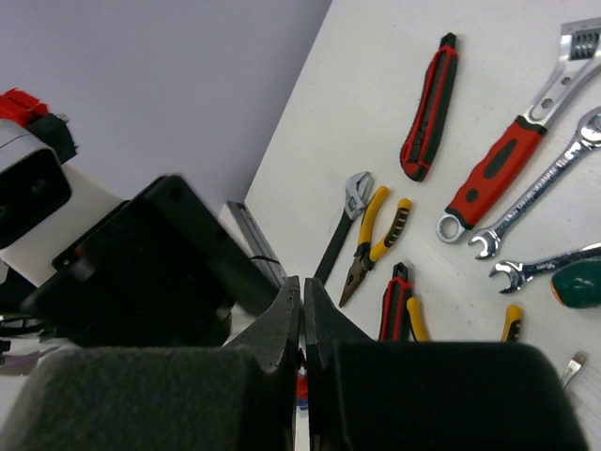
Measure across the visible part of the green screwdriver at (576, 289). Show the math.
Physical size ≈ 3.2 cm
Edge pixels: (576, 263), (576, 308)
Apparent size = 308 − 263 = 45 px
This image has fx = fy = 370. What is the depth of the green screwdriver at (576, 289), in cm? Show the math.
Distance = focal length × physical size / apparent size = 370 × 3.2 / 45 = 26.3 cm
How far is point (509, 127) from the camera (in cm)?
32.8
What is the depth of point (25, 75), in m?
0.53
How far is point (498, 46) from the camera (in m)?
0.36
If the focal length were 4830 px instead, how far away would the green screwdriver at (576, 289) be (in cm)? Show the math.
Distance = focal length × physical size / apparent size = 4830 × 3.2 / 45 = 343.5 cm
